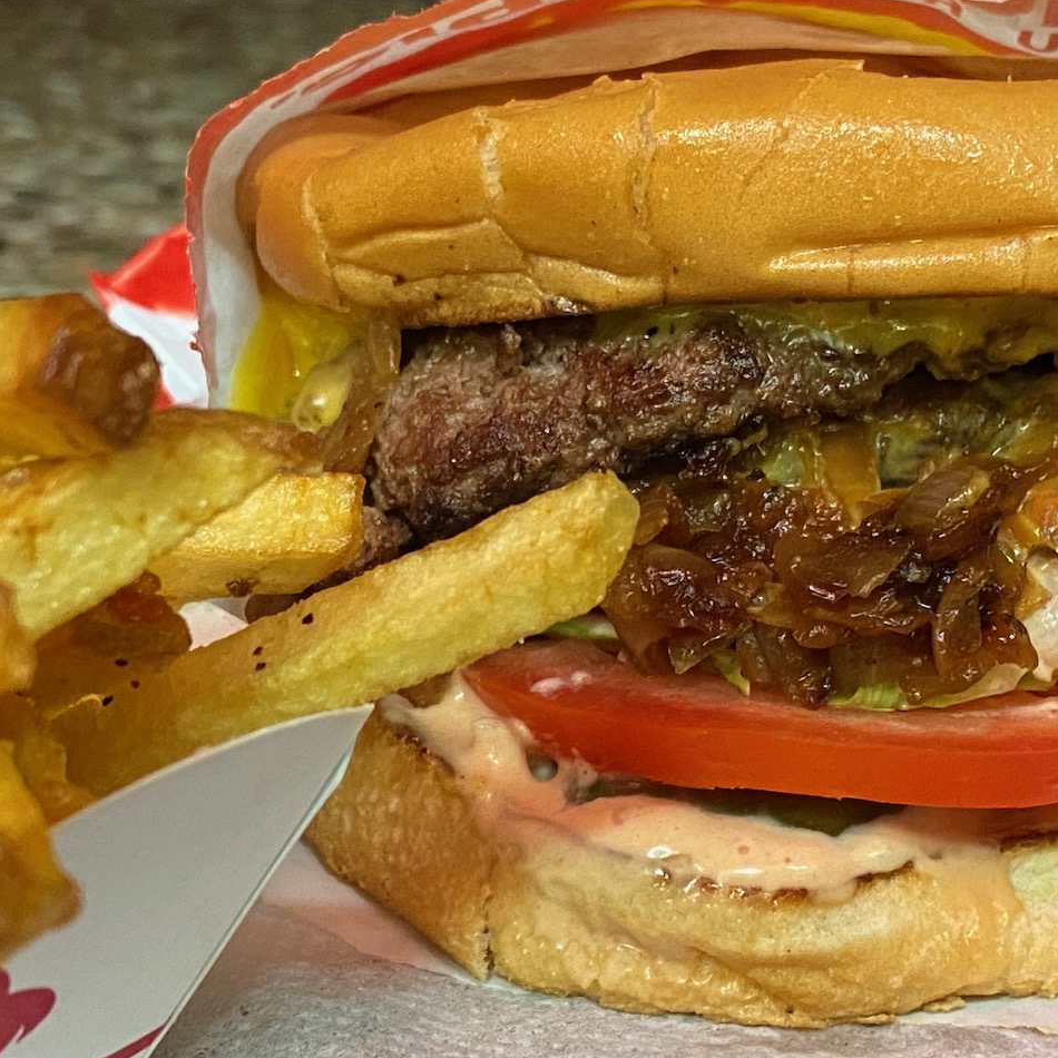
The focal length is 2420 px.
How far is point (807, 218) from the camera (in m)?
0.220
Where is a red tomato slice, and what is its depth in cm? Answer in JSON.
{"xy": [859, 741], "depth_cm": 22.3}
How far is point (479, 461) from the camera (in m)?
0.234
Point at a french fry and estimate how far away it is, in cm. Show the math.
Location: (368, 636)
Endpoints: (71, 761), (633, 520)
Size in pixels = √((633 - 71)² + (761 - 520)²) = 611 px
Physical size ≈ 4.7 cm
Depth = focal length × physical size / size in pixels = 2420 × 4.7 / 611 = 18.6 cm
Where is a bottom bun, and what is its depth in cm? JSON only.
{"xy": [782, 931], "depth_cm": 22.6}
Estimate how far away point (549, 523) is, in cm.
18.4
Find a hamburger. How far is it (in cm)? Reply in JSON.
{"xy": [816, 516], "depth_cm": 23.0}
